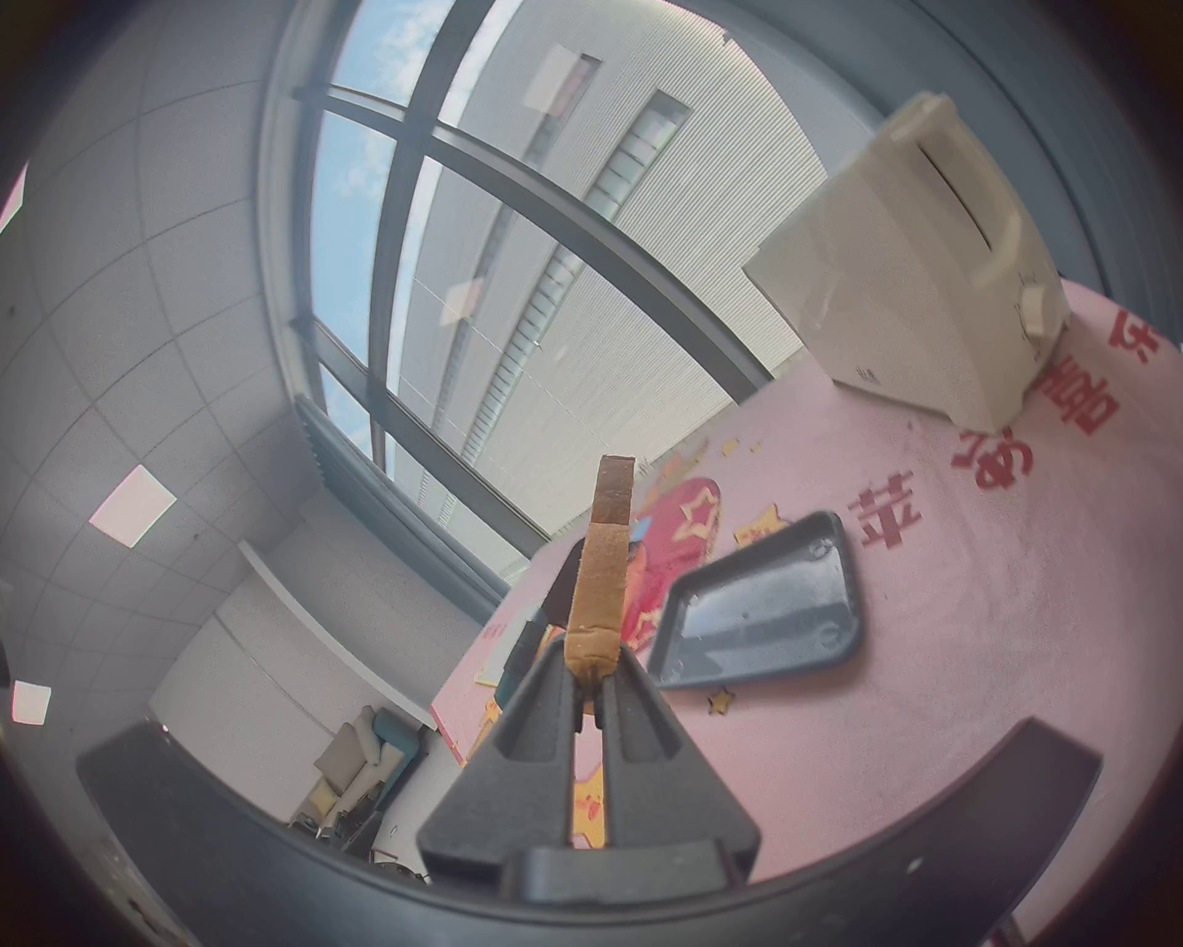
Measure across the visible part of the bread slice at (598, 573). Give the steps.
Real size ~ 1.3 cm
Opposite edges: (578, 572), (626, 576)
Size in pixels = sqrt((626 - 578)**2 + (576 - 572)**2) = 48 px
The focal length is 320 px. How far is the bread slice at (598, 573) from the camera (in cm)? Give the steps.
Depth = focal length * real size / size in pixels = 320 * 1.3 / 48 = 8.7 cm
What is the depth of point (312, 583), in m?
2.698
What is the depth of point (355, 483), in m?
2.180
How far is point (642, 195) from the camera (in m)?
0.626
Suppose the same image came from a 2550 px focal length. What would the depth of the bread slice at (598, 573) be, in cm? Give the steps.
Depth = focal length * real size / size in pixels = 2550 * 1.3 / 48 = 69.1 cm
